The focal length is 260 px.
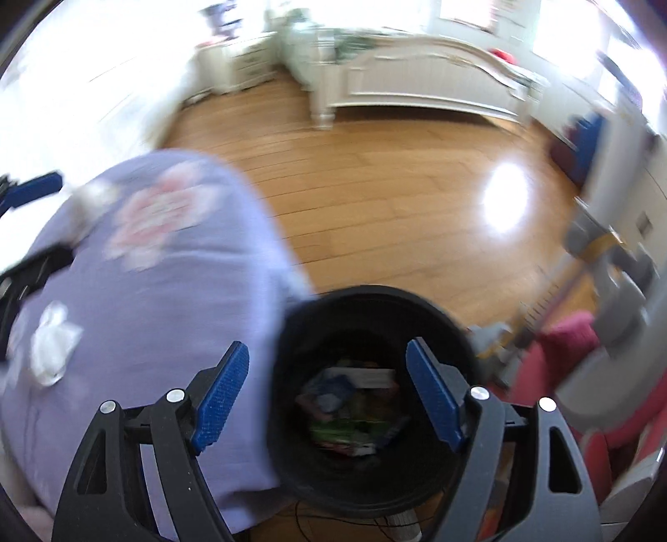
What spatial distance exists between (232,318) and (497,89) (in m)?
2.274

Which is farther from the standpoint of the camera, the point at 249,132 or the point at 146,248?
the point at 249,132

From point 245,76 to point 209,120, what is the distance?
2.578ft

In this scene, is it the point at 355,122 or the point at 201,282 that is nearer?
the point at 201,282

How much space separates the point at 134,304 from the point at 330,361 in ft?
1.220

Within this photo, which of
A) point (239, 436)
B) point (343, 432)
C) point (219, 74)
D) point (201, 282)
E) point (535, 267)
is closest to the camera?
point (239, 436)

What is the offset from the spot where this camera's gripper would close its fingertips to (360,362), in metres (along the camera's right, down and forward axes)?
(0.067, 0.134, 0.368)

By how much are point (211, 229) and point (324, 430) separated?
414mm

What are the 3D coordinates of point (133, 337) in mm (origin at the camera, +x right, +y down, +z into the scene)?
(-166, 50, 170)

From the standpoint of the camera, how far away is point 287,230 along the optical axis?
939 millimetres

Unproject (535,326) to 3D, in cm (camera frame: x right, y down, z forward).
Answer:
(44.0, 10.1, 40.0)

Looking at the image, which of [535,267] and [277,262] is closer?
[277,262]

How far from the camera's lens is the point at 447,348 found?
28.9 centimetres

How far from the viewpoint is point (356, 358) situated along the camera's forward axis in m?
0.495

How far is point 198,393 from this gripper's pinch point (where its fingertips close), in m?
0.072

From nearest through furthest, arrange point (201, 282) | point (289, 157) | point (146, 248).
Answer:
point (201, 282) → point (146, 248) → point (289, 157)

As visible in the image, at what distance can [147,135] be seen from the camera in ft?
3.930

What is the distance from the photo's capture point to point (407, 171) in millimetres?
1147

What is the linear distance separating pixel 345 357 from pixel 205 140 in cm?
164.3

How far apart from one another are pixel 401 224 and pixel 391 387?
66.4 centimetres

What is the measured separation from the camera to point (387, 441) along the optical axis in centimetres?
41.5

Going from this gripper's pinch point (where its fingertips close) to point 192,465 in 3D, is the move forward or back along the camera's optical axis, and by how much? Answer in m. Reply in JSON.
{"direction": "back", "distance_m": 0.085}

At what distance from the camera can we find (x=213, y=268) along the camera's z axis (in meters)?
0.196

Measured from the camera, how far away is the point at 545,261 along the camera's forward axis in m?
0.879

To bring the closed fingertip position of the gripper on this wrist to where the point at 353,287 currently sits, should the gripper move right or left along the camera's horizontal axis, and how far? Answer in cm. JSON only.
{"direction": "right", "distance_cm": 3.1}

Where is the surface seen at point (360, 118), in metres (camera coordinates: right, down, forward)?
(0.226, -1.069, 1.463)

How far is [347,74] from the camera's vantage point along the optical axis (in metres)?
1.089
